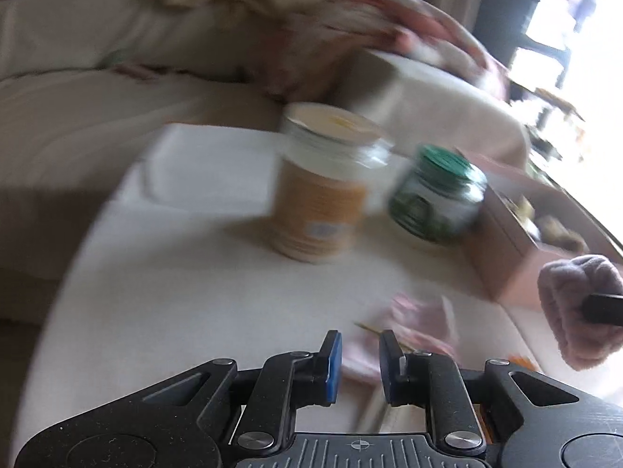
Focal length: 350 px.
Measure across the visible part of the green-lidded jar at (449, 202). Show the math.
Physical size ~ 7.8 cm
Edges: (405, 175), (475, 218)
Size in the image = sqrt((475 - 405)**2 + (218 - 175)**2) = 82 px
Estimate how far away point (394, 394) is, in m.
0.096
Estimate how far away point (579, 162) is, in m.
2.065
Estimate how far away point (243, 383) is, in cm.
8.1
